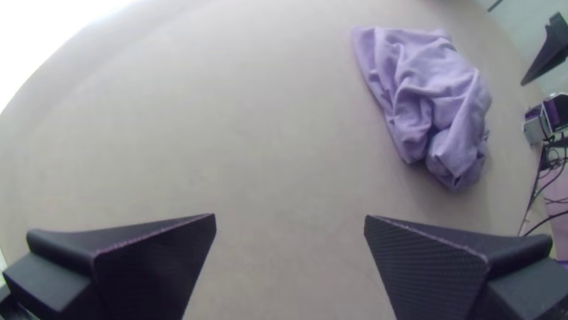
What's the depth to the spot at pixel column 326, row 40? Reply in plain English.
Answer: It's about 0.316 meters away.
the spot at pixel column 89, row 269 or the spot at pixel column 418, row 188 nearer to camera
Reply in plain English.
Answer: The spot at pixel column 89, row 269 is the nearer one.
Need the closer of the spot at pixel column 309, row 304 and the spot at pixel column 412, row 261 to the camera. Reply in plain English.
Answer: The spot at pixel column 412, row 261 is nearer.
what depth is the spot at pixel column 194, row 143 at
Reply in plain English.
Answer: Maybe 0.258 meters.
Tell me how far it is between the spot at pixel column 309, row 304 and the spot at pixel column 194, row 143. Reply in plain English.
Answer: My estimate is 0.212 meters.
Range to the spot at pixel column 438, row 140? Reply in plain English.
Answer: Around 0.244 meters.
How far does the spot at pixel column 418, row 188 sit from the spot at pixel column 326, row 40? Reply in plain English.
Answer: Roughly 0.232 meters in a straight line.
